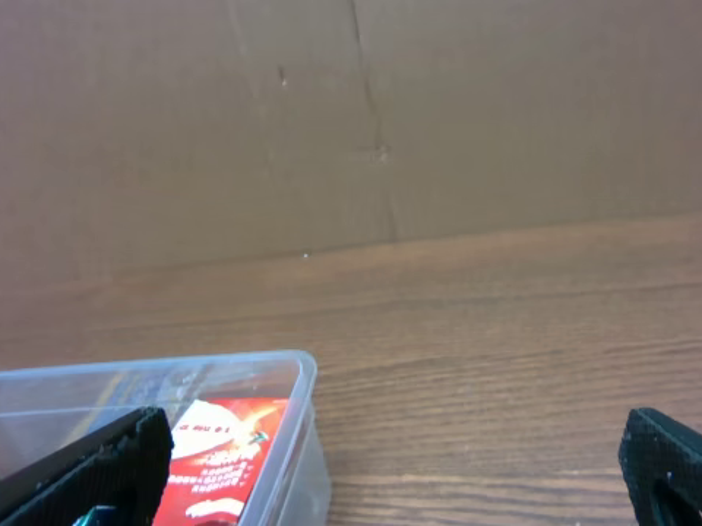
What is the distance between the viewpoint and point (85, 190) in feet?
2.341

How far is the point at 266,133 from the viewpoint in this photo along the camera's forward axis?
0.625 m

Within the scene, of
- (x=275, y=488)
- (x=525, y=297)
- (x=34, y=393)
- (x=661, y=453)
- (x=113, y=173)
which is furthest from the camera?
(x=113, y=173)

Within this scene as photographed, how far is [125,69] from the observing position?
621mm

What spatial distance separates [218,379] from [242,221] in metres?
0.408

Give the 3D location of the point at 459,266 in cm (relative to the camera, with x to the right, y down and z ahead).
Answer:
(12.9, 0.4, 54.9)

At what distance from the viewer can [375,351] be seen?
0.435 metres

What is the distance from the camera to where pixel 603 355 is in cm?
36.1

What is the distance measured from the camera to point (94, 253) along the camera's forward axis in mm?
761

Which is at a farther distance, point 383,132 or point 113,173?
point 113,173

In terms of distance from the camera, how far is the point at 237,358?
0.300 meters

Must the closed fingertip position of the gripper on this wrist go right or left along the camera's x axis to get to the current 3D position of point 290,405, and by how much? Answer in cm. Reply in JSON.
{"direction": "left", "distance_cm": 3.8}

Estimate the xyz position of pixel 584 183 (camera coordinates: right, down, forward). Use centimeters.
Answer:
(29.5, -10.1, 57.5)

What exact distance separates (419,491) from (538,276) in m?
0.283

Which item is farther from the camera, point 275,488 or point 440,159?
point 440,159

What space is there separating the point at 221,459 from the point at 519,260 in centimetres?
39.7

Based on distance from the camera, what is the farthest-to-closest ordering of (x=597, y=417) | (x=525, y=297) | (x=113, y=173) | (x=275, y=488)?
(x=113, y=173)
(x=525, y=297)
(x=597, y=417)
(x=275, y=488)

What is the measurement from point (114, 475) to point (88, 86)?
0.689m

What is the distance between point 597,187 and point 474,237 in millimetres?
165

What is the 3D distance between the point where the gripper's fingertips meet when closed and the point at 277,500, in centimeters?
13.0

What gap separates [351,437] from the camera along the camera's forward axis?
0.347 meters

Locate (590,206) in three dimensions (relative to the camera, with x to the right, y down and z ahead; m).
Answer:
(0.308, -0.073, 0.586)

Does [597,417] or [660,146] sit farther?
[660,146]

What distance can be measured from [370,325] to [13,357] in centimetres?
42.6

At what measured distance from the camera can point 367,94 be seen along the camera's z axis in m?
0.579

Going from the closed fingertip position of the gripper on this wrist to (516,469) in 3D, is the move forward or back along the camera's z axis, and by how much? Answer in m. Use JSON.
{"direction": "forward", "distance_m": 0.195}

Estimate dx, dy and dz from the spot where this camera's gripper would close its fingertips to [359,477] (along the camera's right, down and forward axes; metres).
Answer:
(-0.002, 0.107, 0.219)
